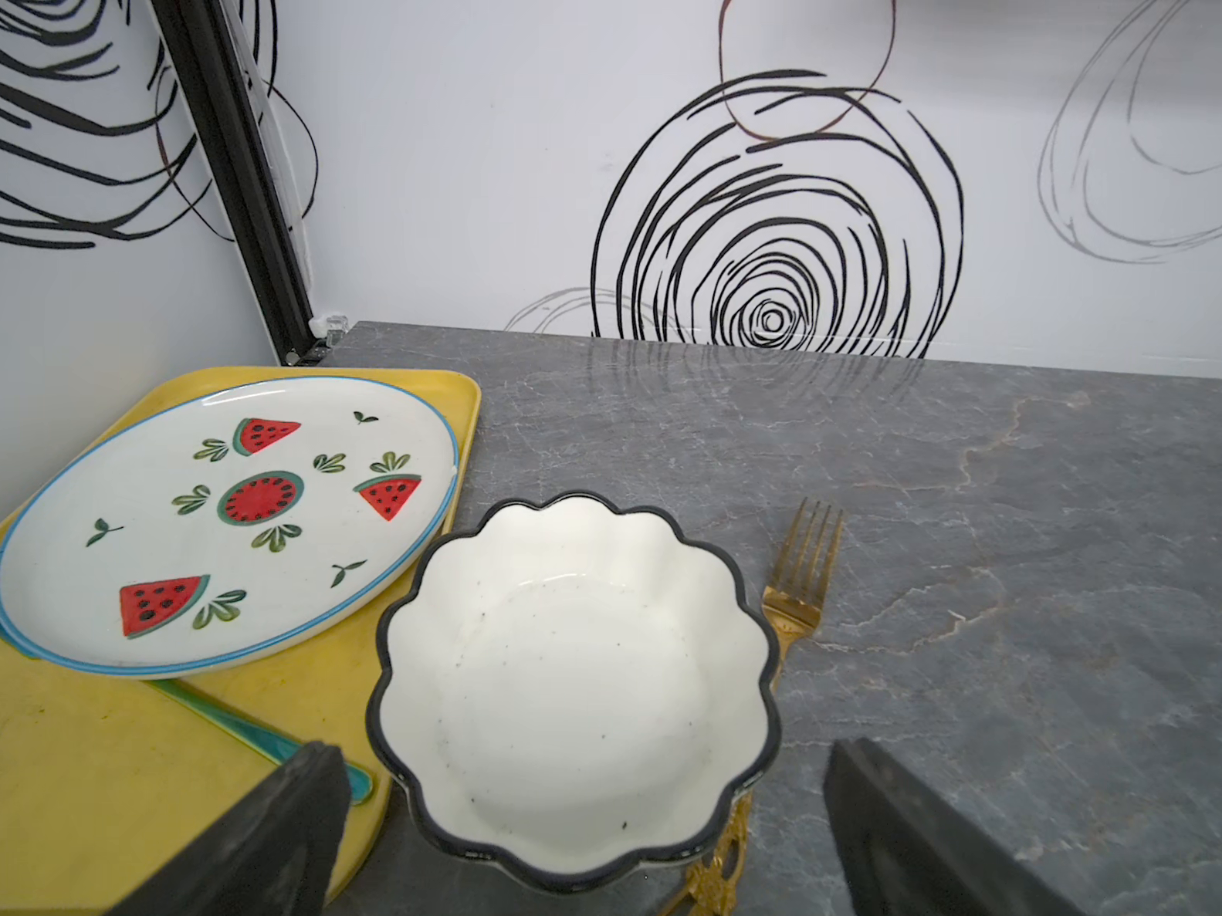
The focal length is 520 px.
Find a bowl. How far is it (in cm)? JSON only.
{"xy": [575, 715], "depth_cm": 20.0}
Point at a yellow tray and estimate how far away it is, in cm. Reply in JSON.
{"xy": [35, 779], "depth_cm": 18.3}
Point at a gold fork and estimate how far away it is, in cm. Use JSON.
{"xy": [797, 586], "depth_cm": 25.8}
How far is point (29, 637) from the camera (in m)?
0.20
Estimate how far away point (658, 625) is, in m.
0.23
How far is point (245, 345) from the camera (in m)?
0.45
